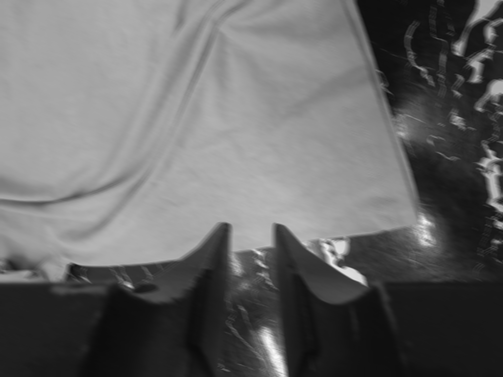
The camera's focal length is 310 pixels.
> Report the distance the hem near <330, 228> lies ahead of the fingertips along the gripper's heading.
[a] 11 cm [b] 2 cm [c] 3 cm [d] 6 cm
d
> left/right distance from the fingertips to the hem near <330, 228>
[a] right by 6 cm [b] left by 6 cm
a
